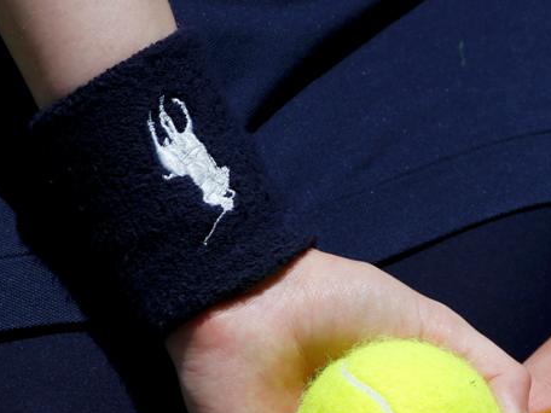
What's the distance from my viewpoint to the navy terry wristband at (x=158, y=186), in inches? 22.1 inches
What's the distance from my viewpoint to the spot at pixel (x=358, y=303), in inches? 22.9 inches
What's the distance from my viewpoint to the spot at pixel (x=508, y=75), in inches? 25.6 inches
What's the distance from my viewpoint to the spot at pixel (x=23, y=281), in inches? 22.8 inches
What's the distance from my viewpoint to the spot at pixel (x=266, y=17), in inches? 24.1 inches
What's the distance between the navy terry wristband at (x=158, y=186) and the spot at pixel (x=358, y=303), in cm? 7.1 centimeters
